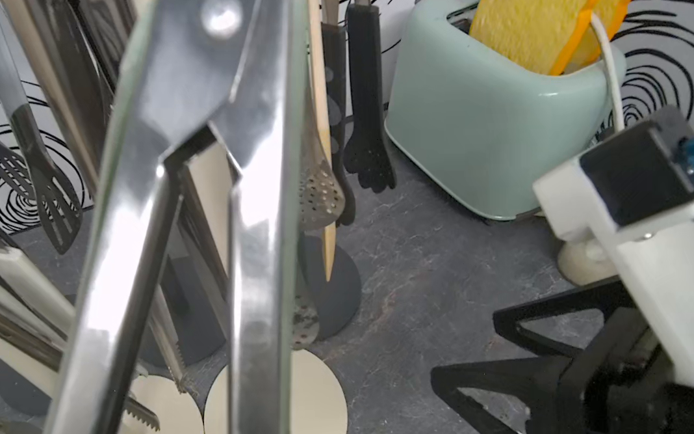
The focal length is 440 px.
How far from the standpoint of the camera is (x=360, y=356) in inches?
17.83

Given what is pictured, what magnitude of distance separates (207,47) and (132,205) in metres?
0.027

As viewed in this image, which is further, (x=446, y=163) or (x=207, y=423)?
(x=446, y=163)

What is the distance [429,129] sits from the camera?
0.574 m

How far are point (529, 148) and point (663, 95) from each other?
243mm

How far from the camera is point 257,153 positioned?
0.071m

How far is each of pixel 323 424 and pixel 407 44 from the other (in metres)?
0.412

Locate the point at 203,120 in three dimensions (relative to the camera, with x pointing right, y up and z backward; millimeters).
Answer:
(-24, 15, -70)

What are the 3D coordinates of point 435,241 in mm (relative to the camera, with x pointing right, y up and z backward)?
(99, -31, -556)

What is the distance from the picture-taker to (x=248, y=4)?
7.3 centimetres

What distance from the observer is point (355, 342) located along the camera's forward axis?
0.463 m

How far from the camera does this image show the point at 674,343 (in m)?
0.190

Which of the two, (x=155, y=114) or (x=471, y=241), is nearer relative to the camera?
(x=155, y=114)

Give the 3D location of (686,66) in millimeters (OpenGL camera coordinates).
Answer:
(364, 150, -602)

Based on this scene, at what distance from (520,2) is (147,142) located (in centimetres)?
49.0

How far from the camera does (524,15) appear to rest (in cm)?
48.5

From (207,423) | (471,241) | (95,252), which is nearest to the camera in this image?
(95,252)

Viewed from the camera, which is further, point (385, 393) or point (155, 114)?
point (385, 393)

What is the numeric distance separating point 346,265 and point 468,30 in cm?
27.7

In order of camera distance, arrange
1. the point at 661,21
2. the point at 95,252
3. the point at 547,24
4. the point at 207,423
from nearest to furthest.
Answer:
the point at 95,252 → the point at 207,423 → the point at 547,24 → the point at 661,21

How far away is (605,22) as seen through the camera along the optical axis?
0.467 m

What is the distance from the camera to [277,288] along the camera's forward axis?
0.070 meters

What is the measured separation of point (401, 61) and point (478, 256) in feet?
0.781
